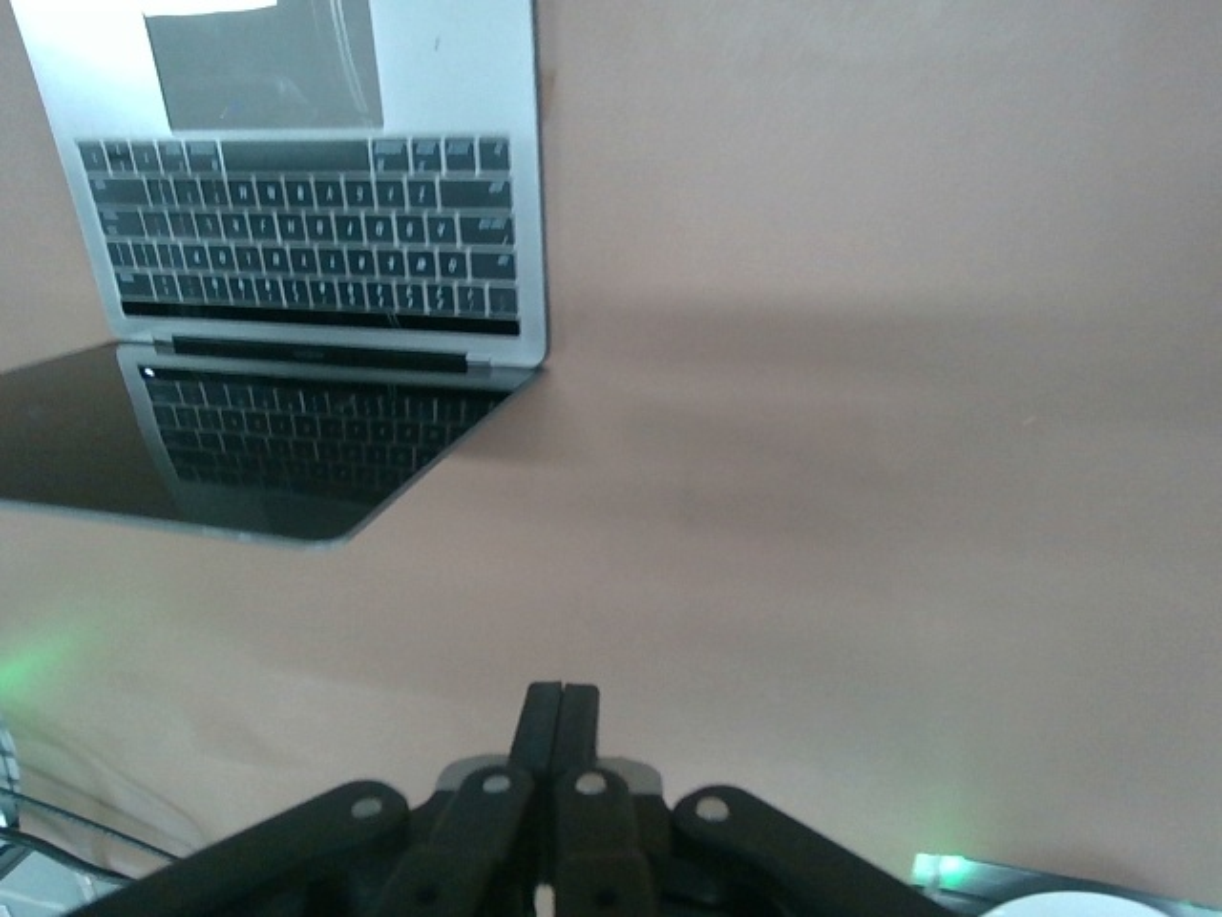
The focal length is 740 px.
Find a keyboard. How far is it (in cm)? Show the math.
Pixel: (260, 230)
Opposite edges: (297, 142), (297, 319)
Size in pixels = 319 − 142 = 177 px
Actual size ≈ 10.0 cm
Distance = focal length × actual size ÷ size in pixels = 740 × 10.0 ÷ 177 = 41.8 cm
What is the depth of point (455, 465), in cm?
46.3
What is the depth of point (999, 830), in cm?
47.0
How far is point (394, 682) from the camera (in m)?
0.553
